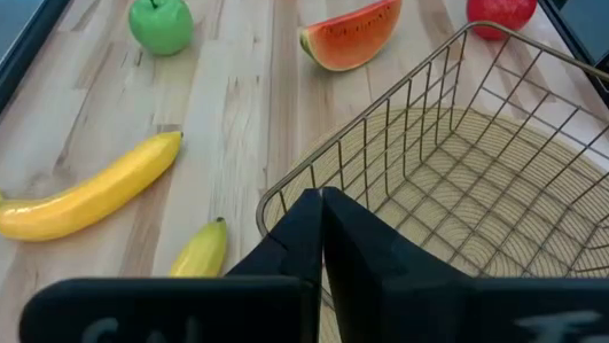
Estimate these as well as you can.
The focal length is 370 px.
I want to add a text label beside the green apple on its side facing the gripper. Should it go to the right or left of the green apple?
Answer: right
Reading the photo row by row from the bottom, which of the green apple or the banana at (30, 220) would you reach first?
Answer: the banana
Counting the banana and the green apple, how many lie further right in the image than the green apple: none or one?
Answer: none
Splitting the photo into two halves along a vertical line through the gripper, is the banana missing from the right or left part?
Answer: right
